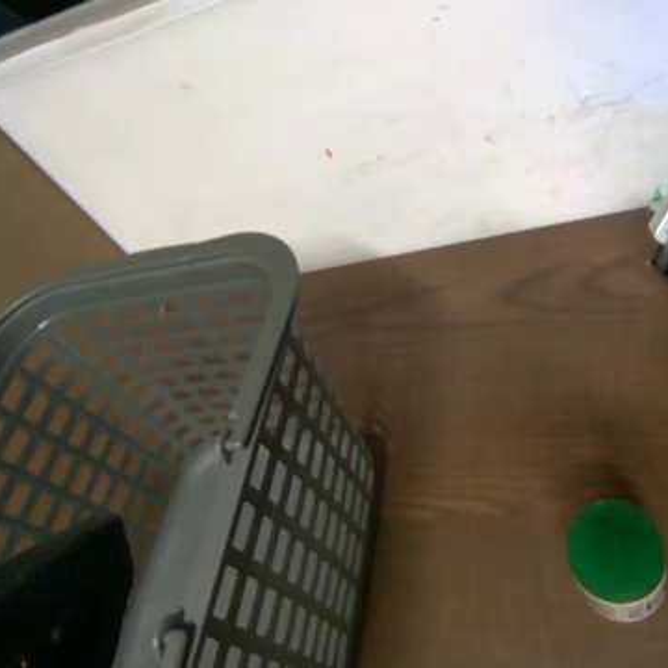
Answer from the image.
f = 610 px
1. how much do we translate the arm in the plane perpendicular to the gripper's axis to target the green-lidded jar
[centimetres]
Right 14.0 cm, then down 24.3 cm
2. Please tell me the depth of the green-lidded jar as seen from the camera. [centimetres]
41.0 cm
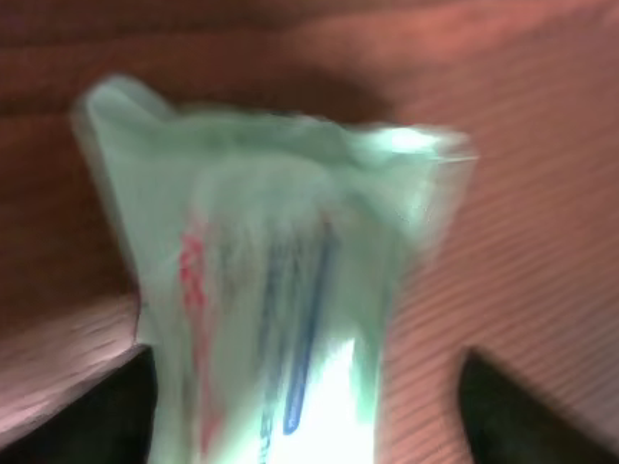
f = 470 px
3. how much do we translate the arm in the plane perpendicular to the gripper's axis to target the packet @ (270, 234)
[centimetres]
Left 0.7 cm, then up 1.4 cm
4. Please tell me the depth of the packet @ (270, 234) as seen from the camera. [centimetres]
11.6 cm
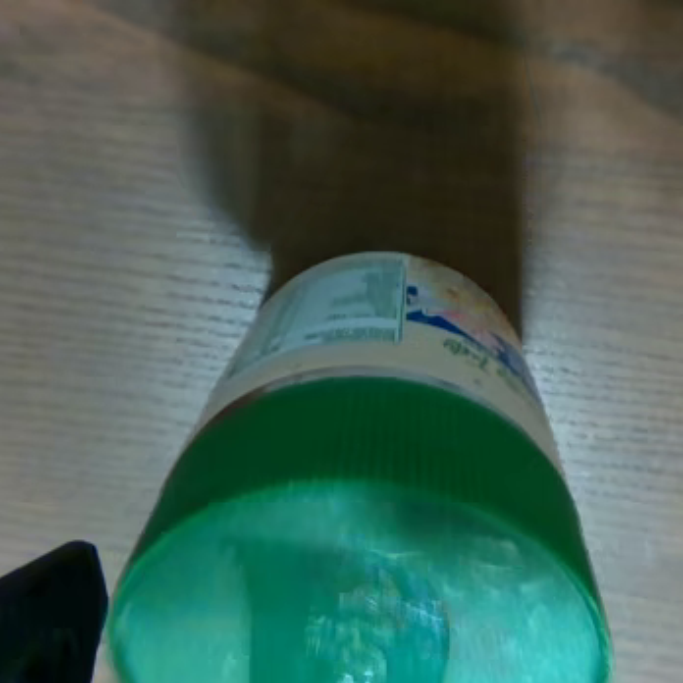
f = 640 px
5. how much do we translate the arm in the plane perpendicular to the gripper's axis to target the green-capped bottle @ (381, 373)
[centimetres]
Left 0.2 cm, then up 3.2 cm
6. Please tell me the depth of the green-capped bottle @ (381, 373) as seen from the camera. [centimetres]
8.7 cm
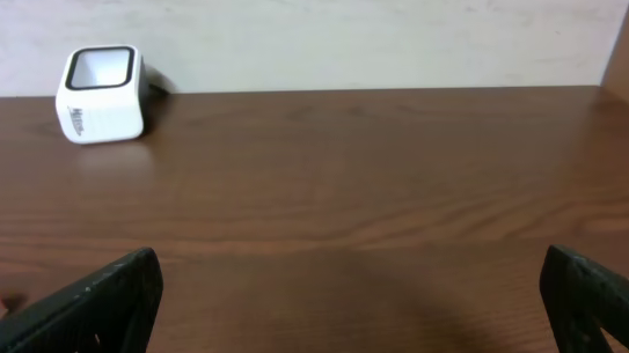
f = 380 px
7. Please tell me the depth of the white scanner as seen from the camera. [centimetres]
42.8 cm
